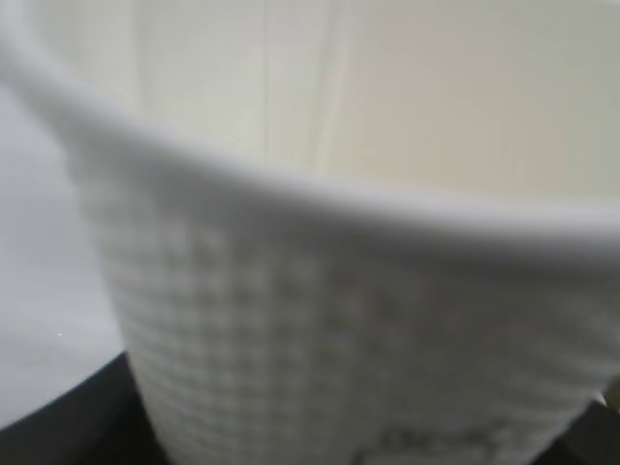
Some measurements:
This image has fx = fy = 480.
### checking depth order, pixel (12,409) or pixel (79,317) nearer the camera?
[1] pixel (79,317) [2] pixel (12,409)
2

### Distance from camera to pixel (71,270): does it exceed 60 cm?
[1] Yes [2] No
2

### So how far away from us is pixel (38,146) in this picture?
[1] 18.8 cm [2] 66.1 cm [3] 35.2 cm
3

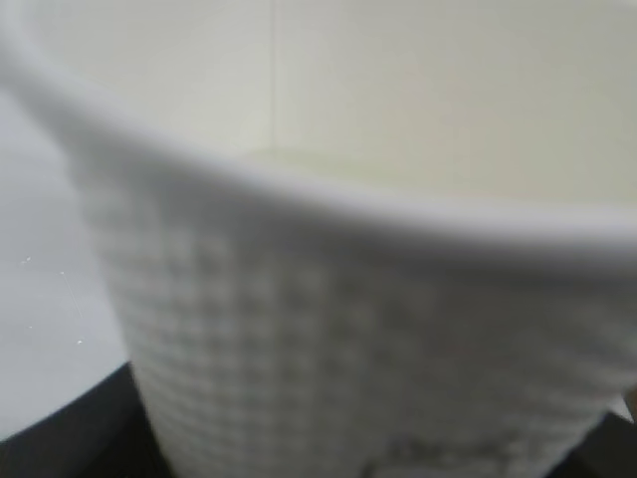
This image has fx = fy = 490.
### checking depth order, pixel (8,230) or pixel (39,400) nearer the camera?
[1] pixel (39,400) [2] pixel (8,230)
1

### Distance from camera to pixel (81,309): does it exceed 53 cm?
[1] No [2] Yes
1

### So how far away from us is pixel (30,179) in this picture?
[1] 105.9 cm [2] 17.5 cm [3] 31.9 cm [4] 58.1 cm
3

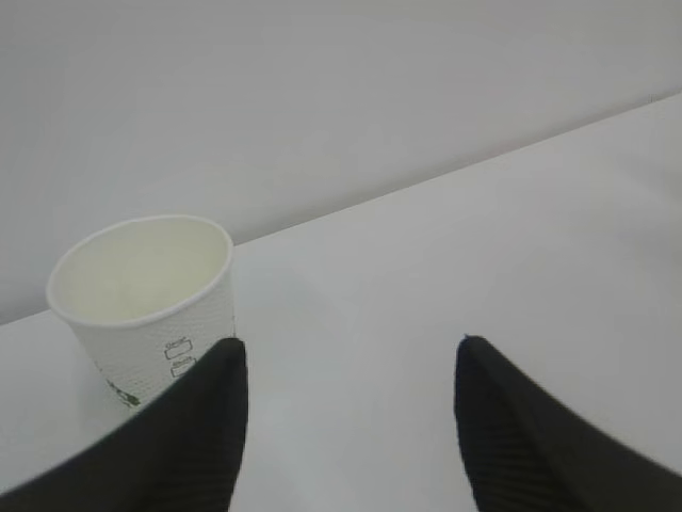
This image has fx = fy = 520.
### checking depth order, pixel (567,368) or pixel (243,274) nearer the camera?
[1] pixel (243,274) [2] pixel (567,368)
2

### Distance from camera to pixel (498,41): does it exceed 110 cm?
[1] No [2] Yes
1

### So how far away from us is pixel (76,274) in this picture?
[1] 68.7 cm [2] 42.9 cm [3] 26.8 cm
3

